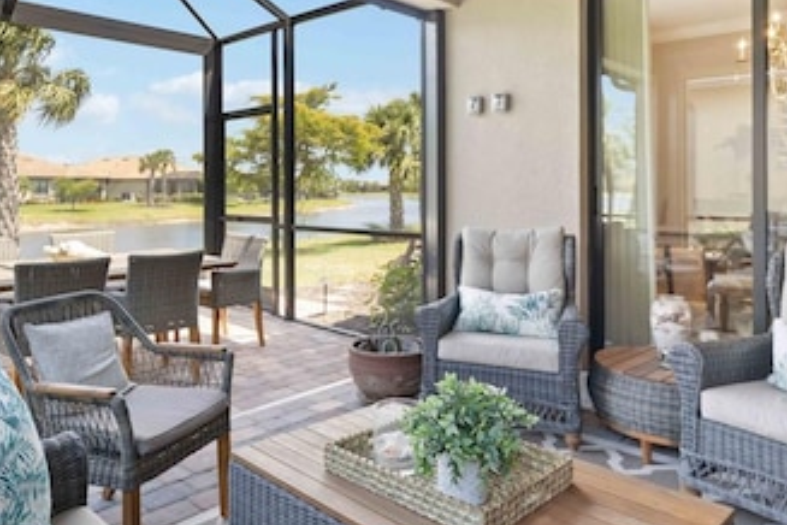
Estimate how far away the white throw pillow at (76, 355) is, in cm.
238.5
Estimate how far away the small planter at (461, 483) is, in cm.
153.6
